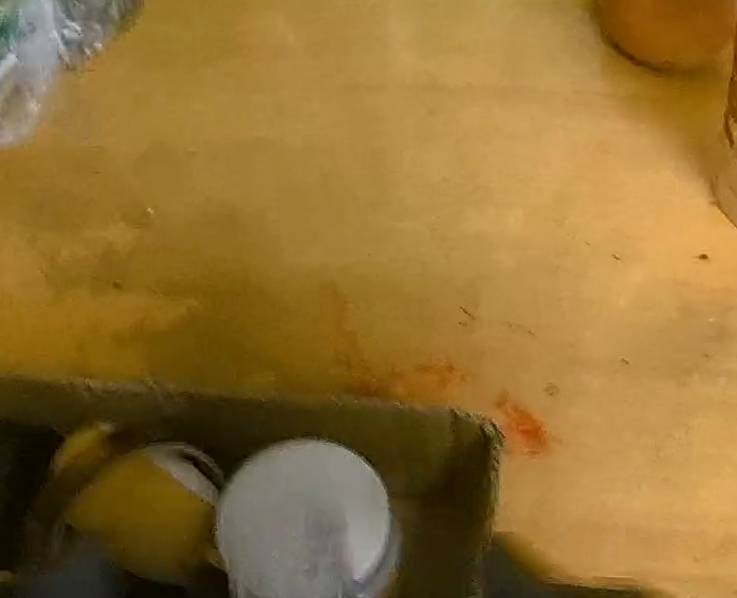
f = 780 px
Let me know the depth of the spot at (696, 349).
0.318 m.
Estimate how far from the lens the spot at (519, 452) is.
0.304 m.
Range to the spot at (328, 537)?
0.224 m.
closest to cam between the spot at (348, 243) and the spot at (334, 30)?
The spot at (348, 243).
the depth at the spot at (215, 162)?
0.428 m.
From where this photo was taken, how far away is the spot at (269, 67)?
0.470 m.
